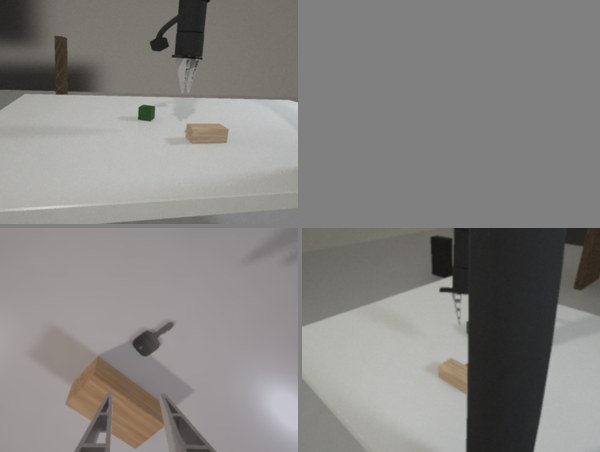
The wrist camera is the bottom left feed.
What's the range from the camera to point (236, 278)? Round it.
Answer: 20 cm.
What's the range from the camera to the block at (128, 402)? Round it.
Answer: 20 cm.
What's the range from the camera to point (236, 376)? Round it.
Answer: 24 cm.
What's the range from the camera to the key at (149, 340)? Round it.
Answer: 21 cm.
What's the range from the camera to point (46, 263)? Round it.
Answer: 18 cm.
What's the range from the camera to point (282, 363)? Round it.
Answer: 24 cm.
